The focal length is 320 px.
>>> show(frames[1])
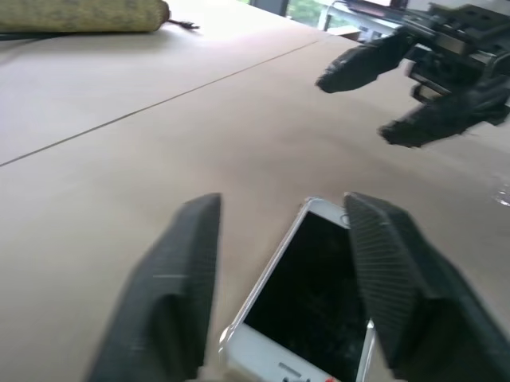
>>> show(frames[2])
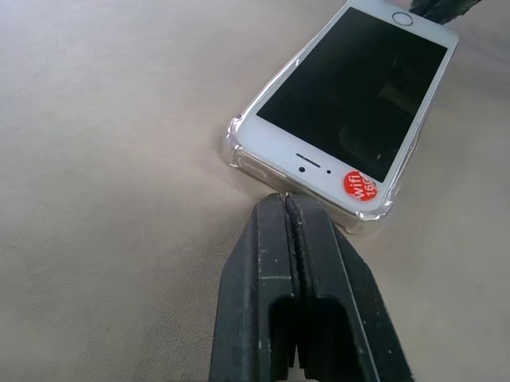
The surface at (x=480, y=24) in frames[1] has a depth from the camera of 7 inches.
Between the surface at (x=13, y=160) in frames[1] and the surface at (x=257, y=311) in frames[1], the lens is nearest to the surface at (x=257, y=311) in frames[1].
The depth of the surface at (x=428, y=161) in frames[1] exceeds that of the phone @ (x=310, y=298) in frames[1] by 6 inches.
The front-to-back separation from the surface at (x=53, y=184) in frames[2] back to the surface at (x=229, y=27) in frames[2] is 2 inches.
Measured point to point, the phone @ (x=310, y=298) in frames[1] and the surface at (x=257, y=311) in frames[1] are 1 inch apart.
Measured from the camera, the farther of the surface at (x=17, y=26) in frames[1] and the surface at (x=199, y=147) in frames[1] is the surface at (x=17, y=26) in frames[1].
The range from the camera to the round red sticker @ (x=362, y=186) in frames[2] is 4 inches.
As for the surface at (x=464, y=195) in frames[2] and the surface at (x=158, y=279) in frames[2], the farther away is the surface at (x=464, y=195) in frames[2].
